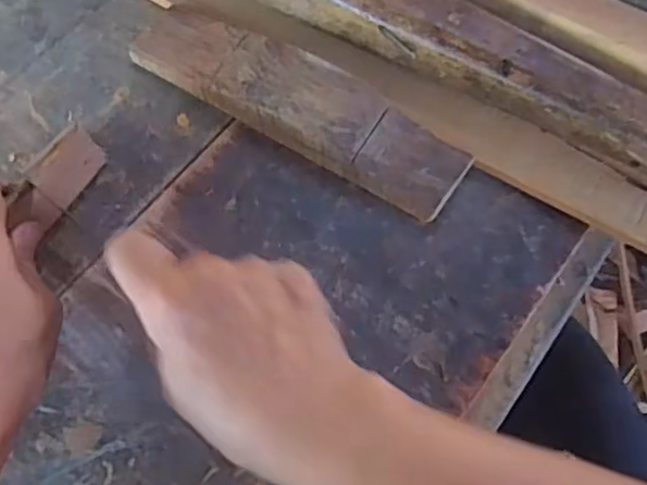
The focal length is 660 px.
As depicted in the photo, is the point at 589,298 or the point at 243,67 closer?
the point at 243,67

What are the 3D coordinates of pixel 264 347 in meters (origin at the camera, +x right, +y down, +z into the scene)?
(-0.023, 0.040, 0.267)

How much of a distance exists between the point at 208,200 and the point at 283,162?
0.158ft

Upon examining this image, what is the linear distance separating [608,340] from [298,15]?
2.758 feet

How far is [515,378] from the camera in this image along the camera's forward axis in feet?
1.420

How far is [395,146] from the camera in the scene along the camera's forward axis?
0.355 metres

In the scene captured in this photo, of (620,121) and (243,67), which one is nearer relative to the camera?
(620,121)

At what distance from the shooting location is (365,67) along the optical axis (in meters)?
0.385

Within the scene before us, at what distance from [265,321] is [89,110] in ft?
0.673

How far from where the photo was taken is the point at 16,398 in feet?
0.932

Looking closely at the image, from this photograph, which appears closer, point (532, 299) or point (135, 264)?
point (135, 264)

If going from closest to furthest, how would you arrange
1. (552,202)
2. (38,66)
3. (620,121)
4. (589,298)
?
(620,121)
(552,202)
(38,66)
(589,298)

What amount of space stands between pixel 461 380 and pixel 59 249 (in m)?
0.226

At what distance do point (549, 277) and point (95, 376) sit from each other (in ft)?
0.789

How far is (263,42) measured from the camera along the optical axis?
375mm

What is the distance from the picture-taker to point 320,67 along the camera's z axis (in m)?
0.362

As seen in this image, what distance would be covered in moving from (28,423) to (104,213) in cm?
11.3

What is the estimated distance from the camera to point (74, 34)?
42.0 cm

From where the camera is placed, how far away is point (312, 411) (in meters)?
0.259

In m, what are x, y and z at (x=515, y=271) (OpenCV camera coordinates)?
(0.103, 0.015, 0.356)

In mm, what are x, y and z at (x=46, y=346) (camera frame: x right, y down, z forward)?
(-124, 45, 306)

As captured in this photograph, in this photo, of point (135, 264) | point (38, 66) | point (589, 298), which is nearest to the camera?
point (135, 264)

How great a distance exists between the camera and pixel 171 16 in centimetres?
40.4
